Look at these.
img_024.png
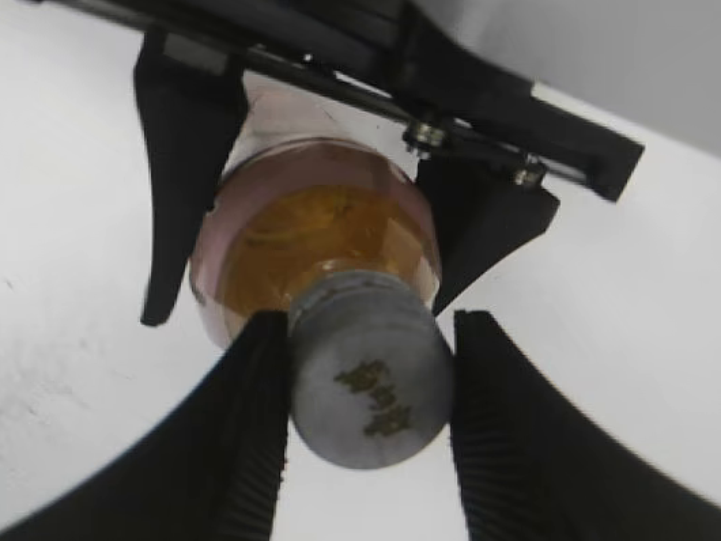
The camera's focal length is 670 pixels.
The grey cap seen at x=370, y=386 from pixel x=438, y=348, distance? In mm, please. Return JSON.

{"answer_mm": 12}

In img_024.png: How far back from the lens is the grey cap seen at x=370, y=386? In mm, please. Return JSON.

{"answer_mm": 106}

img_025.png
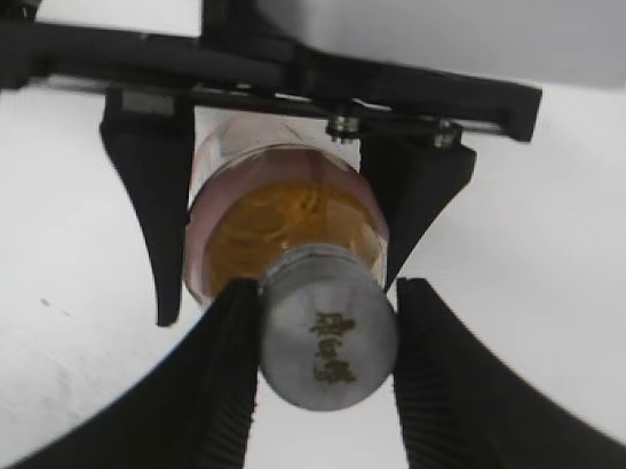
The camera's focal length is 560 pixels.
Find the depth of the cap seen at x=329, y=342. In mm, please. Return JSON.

{"answer_mm": 106}

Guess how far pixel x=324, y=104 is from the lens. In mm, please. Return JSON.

{"answer_mm": 144}

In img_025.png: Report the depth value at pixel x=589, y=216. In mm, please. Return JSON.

{"answer_mm": 360}

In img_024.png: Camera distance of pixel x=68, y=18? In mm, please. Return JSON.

{"answer_mm": 277}

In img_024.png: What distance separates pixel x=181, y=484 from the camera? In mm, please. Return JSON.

{"answer_mm": 73}

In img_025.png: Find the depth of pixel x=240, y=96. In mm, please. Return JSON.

{"answer_mm": 152}

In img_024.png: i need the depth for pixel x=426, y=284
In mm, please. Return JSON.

{"answer_mm": 148}

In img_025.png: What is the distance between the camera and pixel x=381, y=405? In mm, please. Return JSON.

{"answer_mm": 368}

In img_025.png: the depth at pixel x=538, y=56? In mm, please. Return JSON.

{"answer_mm": 91}

